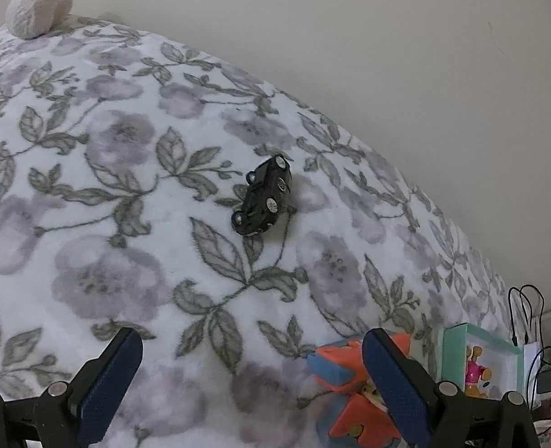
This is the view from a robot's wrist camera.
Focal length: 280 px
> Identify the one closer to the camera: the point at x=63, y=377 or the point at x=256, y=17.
The point at x=63, y=377
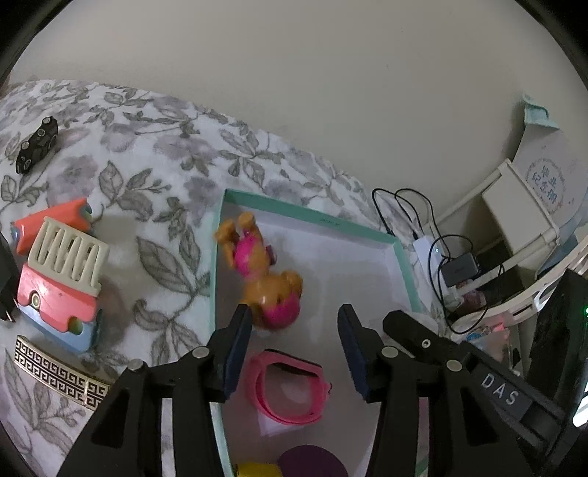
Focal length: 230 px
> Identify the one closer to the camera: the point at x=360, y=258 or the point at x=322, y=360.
The point at x=322, y=360
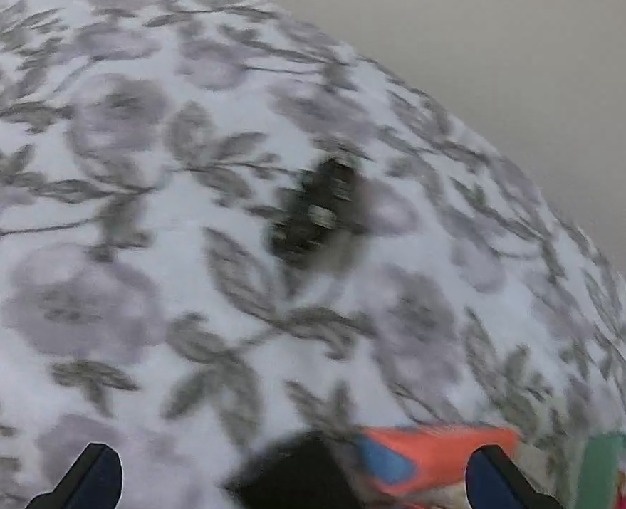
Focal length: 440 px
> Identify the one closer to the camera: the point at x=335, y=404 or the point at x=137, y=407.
The point at x=137, y=407
